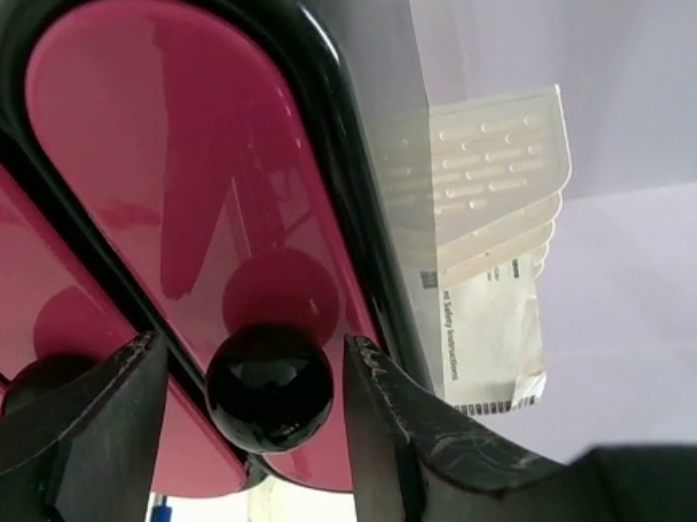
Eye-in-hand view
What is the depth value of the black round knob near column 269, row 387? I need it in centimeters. roughly 14.0 centimeters
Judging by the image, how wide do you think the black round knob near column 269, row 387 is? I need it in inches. roughly 1.1 inches
